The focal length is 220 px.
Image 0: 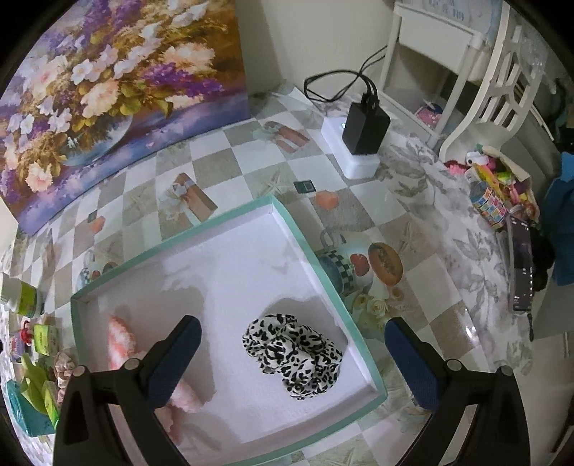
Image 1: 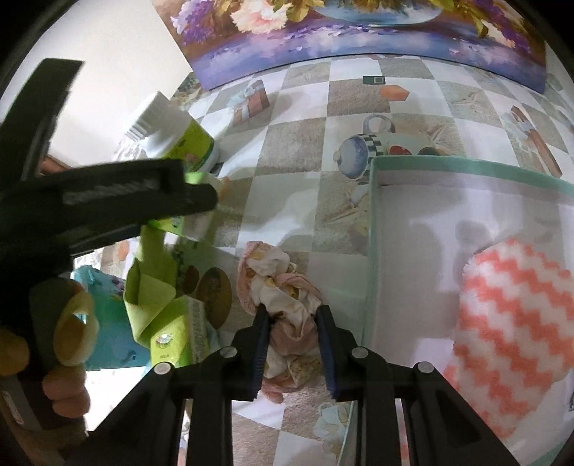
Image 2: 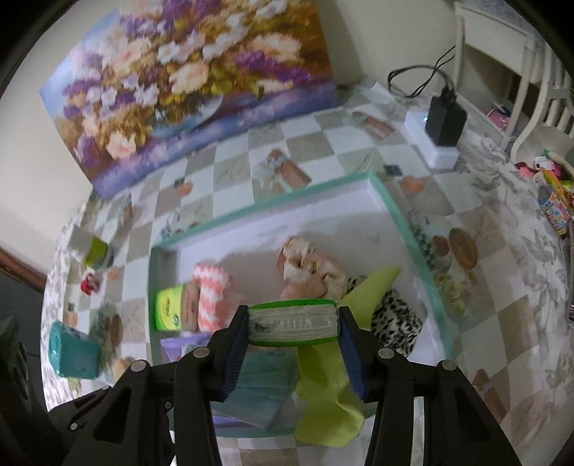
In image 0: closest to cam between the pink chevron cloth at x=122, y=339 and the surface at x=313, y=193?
pink chevron cloth at x=122, y=339
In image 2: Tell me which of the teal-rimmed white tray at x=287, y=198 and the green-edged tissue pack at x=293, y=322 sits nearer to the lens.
green-edged tissue pack
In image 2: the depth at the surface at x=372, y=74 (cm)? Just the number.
35.3
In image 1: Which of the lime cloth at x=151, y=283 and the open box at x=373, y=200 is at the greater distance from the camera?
lime cloth
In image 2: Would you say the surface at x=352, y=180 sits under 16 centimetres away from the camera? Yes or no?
no
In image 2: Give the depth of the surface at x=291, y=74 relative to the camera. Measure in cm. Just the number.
29.3
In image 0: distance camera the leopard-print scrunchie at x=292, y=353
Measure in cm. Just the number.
15.3
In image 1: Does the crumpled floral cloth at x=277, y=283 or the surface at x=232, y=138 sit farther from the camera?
surface at x=232, y=138
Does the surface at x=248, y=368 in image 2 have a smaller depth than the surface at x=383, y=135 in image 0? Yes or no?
yes
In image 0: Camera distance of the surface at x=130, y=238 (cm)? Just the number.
23.6
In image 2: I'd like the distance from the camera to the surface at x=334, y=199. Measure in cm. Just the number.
25.5
